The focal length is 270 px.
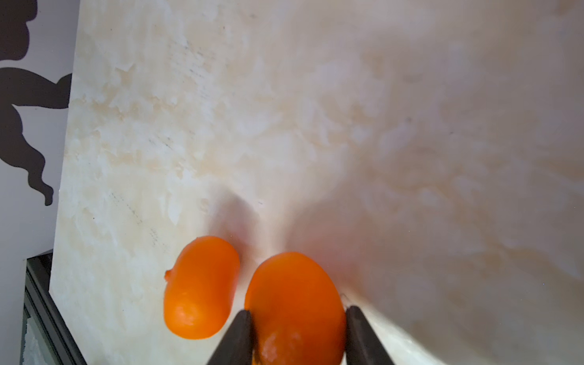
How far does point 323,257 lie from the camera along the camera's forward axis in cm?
11.9

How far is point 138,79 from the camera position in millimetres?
184

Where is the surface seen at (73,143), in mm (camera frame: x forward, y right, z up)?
(249, -201, 34)

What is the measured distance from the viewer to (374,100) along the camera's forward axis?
0.099 meters

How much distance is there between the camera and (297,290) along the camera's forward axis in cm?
8.9

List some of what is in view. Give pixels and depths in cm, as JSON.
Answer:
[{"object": "orange", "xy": [296, 339], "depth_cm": 8.2}]

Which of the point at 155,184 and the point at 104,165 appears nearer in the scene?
the point at 155,184

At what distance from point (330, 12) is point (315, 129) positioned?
0.045 m

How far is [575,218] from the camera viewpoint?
0.240 feet

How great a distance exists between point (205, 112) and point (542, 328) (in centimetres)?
16.4

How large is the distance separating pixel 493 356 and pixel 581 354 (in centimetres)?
2.2

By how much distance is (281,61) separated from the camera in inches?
4.73

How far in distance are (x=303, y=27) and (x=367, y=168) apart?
6.4 centimetres

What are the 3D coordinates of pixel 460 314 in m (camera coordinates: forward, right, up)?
(0.092, 0.058, -0.042)

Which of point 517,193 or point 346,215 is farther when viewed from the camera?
point 346,215

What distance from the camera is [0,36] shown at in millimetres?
246

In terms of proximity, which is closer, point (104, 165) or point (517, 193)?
point (517, 193)

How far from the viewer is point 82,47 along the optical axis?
0.736ft
